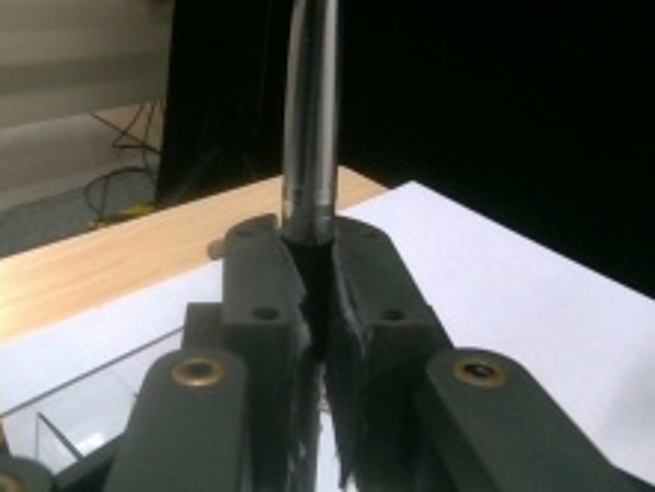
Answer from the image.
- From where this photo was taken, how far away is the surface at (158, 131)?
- In this image, the depth of the surface at (158, 131) is roughly 2.15 meters.
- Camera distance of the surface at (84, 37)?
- The range from the camera to the surface at (84, 37) is 1.64 meters.
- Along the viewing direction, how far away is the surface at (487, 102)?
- Relative to the camera, the surface at (487, 102) sits at a depth of 1.27 meters.
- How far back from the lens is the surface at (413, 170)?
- The surface at (413, 170) sits 1.43 meters from the camera.
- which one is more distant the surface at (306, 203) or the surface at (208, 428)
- Between the surface at (306, 203) and the surface at (208, 428), the more distant from the lens is the surface at (306, 203).
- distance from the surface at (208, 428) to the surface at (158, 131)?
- Taking depth into account, the surface at (208, 428) and the surface at (158, 131) are 2.21 meters apart.
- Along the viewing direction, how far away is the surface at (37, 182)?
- From the lens, the surface at (37, 182) is about 1.84 meters away.
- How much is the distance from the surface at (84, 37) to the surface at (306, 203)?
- The vector from the surface at (84, 37) to the surface at (306, 203) has a length of 1.76 meters.
